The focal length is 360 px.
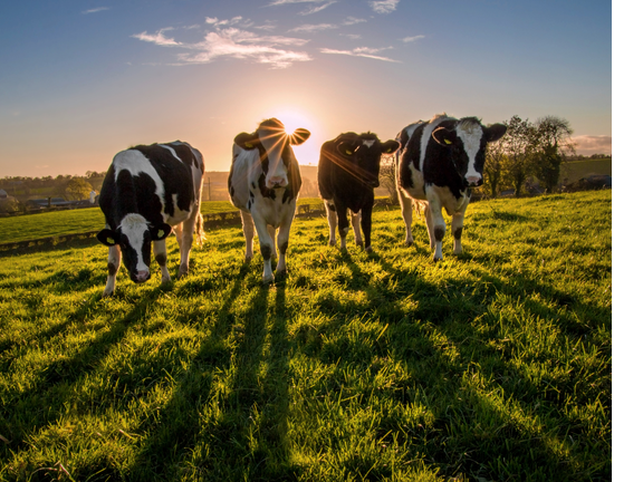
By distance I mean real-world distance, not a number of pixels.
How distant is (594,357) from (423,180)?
13.5 feet

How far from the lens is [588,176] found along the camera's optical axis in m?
33.5

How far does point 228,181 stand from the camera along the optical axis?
7199 millimetres

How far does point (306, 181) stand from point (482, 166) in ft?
25.0

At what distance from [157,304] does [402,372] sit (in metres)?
3.46

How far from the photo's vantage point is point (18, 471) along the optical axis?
1999mm

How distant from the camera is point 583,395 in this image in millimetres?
2731

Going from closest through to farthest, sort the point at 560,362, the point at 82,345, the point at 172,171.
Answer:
the point at 560,362 < the point at 82,345 < the point at 172,171

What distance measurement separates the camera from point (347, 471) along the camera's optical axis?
205 cm

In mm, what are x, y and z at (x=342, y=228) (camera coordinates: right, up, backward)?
(395, 257, -7231)

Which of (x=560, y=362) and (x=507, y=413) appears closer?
(x=507, y=413)

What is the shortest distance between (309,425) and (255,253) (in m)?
5.76

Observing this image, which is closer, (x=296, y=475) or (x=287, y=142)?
(x=296, y=475)

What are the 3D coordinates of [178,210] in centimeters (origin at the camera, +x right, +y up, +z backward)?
(-252, 54, -612)

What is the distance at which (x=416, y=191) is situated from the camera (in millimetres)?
7134

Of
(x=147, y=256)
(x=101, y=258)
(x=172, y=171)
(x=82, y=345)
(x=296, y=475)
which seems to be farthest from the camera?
(x=101, y=258)

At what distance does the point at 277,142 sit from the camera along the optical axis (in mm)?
5356

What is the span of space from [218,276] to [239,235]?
5.95 m

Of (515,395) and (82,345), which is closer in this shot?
(515,395)

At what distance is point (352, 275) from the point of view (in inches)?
219

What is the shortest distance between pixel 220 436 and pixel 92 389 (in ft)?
4.23

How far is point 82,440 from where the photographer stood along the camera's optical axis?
2.23 metres

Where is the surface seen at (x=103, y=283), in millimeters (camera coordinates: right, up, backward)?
(-4096, -806, -6429)
